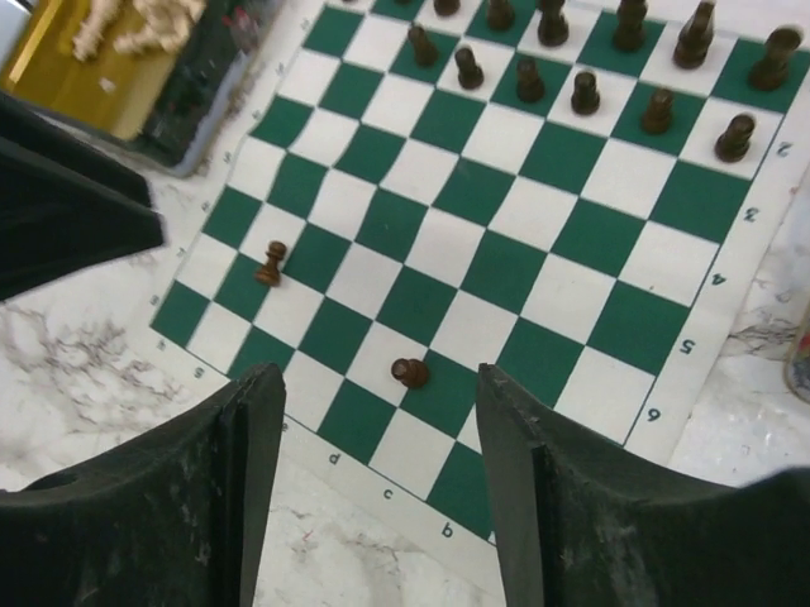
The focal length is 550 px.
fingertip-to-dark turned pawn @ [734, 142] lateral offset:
17.0 cm right
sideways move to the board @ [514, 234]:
7.1 cm right
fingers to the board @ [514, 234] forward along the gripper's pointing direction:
14.5 cm
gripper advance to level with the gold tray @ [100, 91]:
33.8 cm
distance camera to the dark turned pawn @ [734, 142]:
26.4 cm
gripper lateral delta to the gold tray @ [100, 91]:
23.5 cm left
